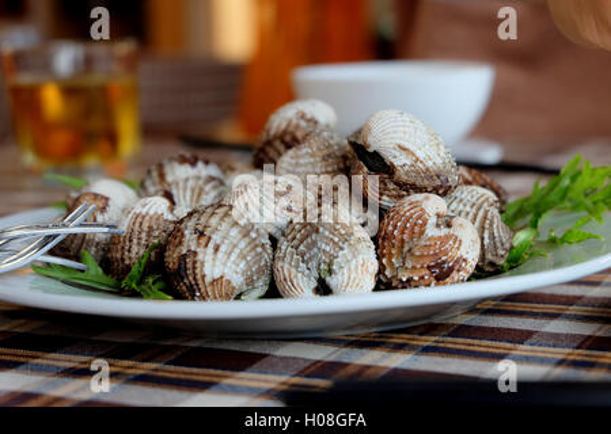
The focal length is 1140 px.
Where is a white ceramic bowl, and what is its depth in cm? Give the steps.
Position in the image: (402, 91)
Endpoints: (293, 84), (489, 98)
Apparent size = √((489 - 293)² + (98 - 84)²) = 196 px
True size ≈ 12.1 cm
Depth = focal length · true size / apparent size = 1140 · 12.1 / 196 = 70.4 cm
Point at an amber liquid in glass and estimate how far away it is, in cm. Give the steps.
Position in the image: (75, 120)
Endpoints: (14, 118), (137, 121)
Apparent size = √((137 - 14)² + (121 - 118)²) = 123 px
True size ≈ 8.3 cm
Depth = focal length · true size / apparent size = 1140 · 8.3 / 123 = 76.9 cm
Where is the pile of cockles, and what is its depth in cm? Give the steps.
Position in the image: (292, 243)
Endpoints: (56, 251), (504, 202)
Apparent size = √((504 - 56)² + (251 - 202)²) = 451 px
True size ≈ 15.9 cm
Depth = focal length · true size / apparent size = 1140 · 15.9 / 451 = 40.2 cm
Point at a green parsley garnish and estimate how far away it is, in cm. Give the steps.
Position in the image: (109, 282)
Endpoints: (31, 267), (166, 285)
Apparent size = √((166 - 31)² + (285 - 267)²) = 136 px
True size ≈ 4.8 cm
Depth = focal length · true size / apparent size = 1140 · 4.8 / 136 = 40.2 cm
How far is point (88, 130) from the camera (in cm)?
77.8
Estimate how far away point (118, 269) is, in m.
0.41
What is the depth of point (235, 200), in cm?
40.2
